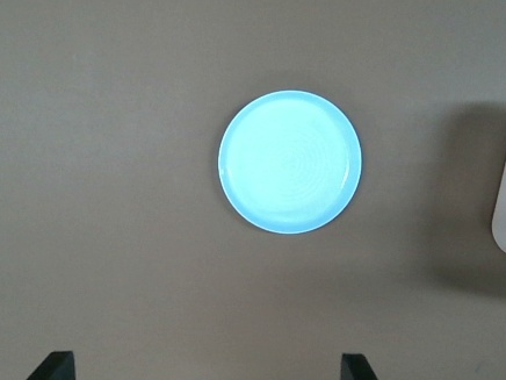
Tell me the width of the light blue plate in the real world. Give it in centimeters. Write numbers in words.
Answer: Nineteen centimetres.
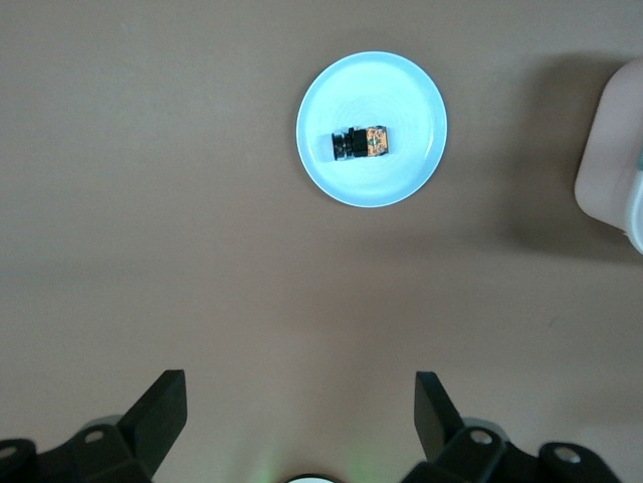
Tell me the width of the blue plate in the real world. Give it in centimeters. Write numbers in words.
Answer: Nineteen centimetres.
